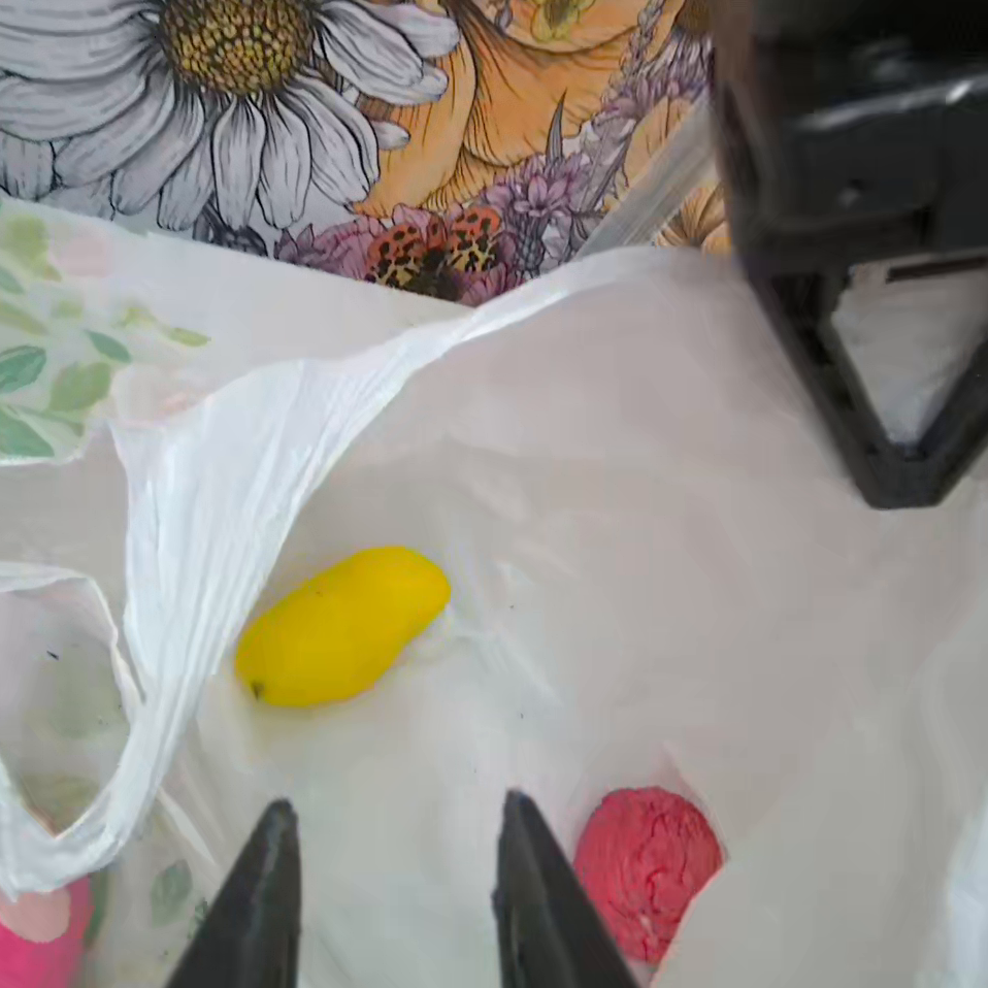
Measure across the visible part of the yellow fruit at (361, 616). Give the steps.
True span ≈ 11.3 cm
Endpoints: (256, 695), (433, 563)
Span in the image = √((433 − 256)² + (695 − 563)²) = 221 px
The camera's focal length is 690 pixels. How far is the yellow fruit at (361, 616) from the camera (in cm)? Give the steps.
Depth = focal length × true span ÷ span in the image = 690 × 11.3 ÷ 221 = 35.3 cm
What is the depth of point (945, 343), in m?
0.139
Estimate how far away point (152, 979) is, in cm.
24.8
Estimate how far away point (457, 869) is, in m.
0.330
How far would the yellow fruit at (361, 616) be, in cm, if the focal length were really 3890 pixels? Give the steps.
Depth = focal length × true span ÷ span in the image = 3890 × 11.3 ÷ 221 = 198.9 cm
